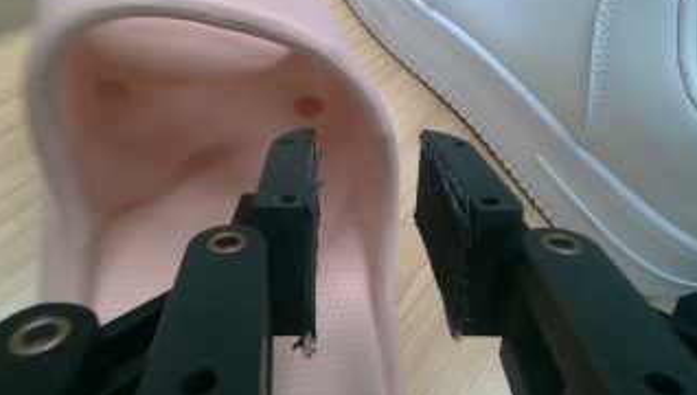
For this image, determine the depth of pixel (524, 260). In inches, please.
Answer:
3.0 inches.
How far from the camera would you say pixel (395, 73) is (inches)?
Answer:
8.7 inches.
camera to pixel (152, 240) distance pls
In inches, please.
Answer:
5.6 inches.
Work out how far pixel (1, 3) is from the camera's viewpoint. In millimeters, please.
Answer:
172 millimeters.
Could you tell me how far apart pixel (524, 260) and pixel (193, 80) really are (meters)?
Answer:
0.125 meters.
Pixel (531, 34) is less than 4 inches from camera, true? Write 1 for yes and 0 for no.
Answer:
0
